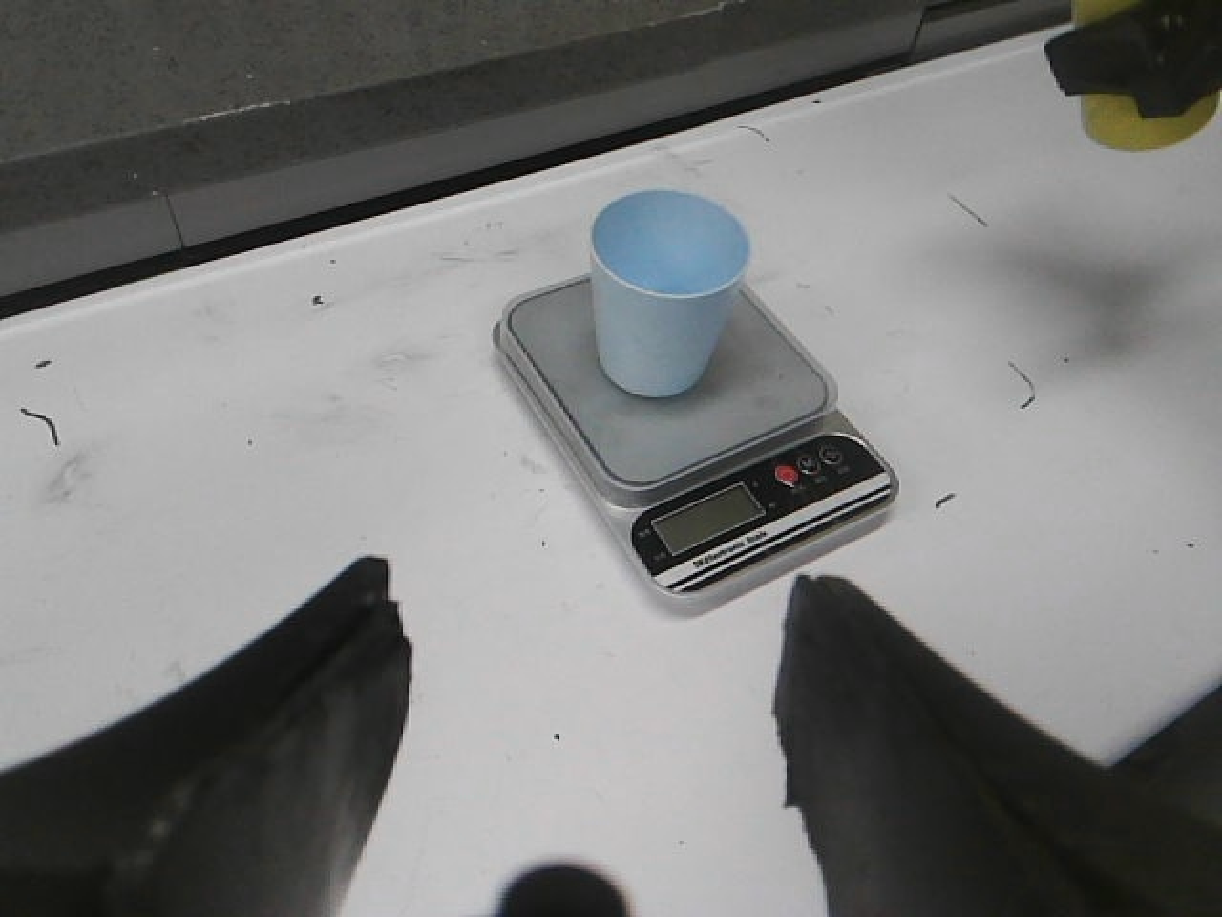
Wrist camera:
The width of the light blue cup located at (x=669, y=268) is 0.065 m.
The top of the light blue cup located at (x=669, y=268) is 0.121 m above the table.
